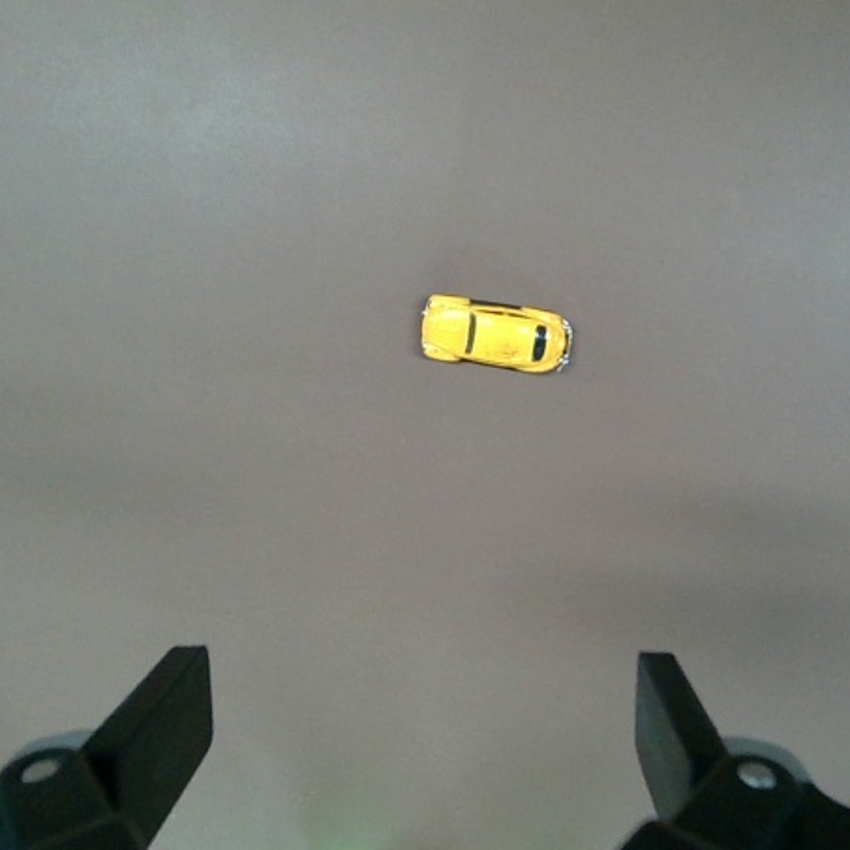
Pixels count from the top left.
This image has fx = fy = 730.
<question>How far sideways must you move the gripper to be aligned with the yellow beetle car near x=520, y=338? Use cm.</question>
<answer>4.5cm to the right, more or less.</answer>
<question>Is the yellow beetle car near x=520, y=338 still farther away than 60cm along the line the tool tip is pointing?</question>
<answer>No</answer>
